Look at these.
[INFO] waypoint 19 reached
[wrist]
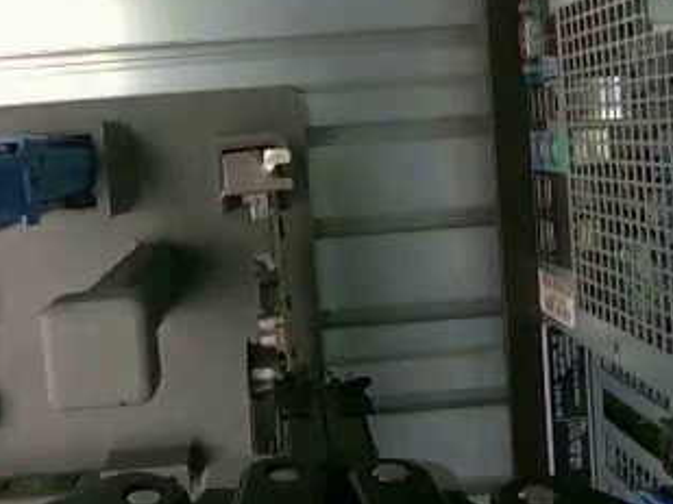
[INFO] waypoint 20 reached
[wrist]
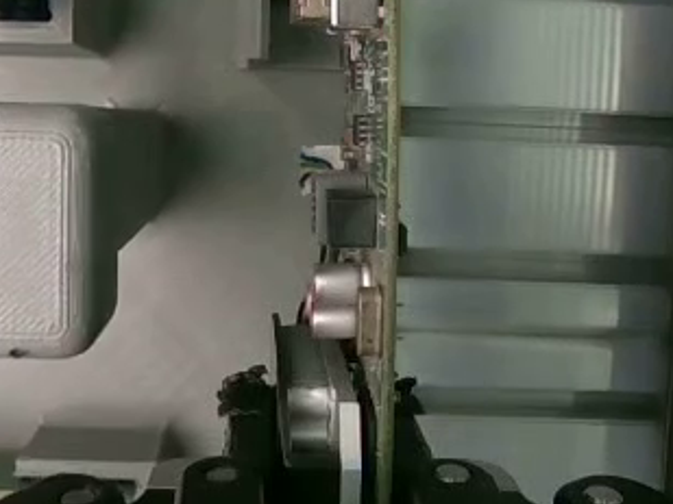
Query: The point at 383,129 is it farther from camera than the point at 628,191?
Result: No
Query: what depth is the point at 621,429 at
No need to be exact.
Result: About 257 mm
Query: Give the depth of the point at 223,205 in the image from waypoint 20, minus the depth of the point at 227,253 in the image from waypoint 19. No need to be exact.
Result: -133 mm
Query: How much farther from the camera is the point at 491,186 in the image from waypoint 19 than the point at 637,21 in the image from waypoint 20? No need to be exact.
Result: 138 mm
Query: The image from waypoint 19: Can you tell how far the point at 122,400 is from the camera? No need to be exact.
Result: About 228 mm
